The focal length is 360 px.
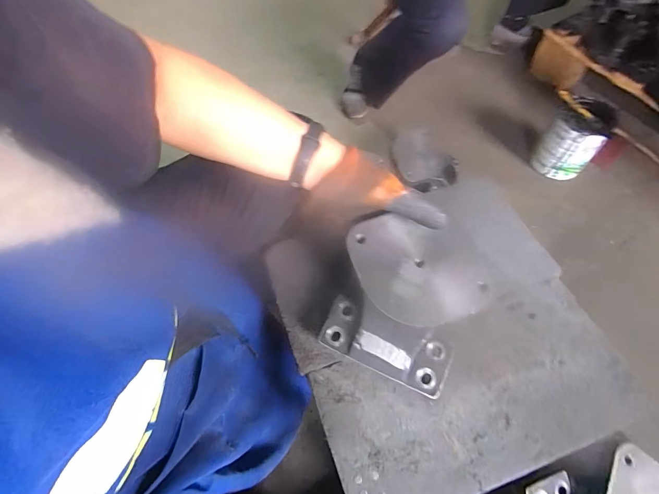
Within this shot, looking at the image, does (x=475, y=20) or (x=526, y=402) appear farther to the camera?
(x=475, y=20)

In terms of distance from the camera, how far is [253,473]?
471 millimetres

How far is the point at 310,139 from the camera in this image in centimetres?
36.2

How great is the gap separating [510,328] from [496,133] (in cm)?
72.7

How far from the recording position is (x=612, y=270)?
80.6 centimetres

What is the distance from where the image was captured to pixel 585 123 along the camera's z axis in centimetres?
82.6

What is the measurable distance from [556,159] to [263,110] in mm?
808

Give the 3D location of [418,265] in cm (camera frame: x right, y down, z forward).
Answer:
(10.0, 2.1, 40.4)

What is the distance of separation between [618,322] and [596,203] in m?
0.30

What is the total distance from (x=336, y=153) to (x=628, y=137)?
3.425 feet

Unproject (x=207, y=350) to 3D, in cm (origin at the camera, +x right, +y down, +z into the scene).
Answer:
(-14.8, 12.5, 43.3)

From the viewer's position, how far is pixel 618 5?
824 millimetres

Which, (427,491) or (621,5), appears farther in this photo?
(621,5)

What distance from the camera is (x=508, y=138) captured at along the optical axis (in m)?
0.97

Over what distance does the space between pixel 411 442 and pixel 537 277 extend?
265mm

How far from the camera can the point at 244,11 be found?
1598mm

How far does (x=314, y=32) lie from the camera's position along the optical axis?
136.2 cm

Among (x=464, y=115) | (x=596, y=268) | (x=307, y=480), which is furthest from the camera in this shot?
(x=464, y=115)

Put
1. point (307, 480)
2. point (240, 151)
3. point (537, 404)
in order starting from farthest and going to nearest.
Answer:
1. point (307, 480)
2. point (537, 404)
3. point (240, 151)

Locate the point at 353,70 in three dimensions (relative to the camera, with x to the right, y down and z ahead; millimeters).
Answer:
(70, -513, 1040)

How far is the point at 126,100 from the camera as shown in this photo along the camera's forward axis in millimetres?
254

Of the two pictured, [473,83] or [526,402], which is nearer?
[526,402]

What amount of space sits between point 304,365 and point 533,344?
278 mm
